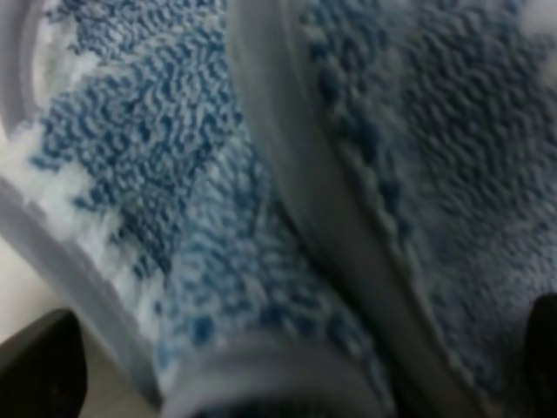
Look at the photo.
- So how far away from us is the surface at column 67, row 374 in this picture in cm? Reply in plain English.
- The range from the camera to the surface at column 67, row 374 is 9.8cm.
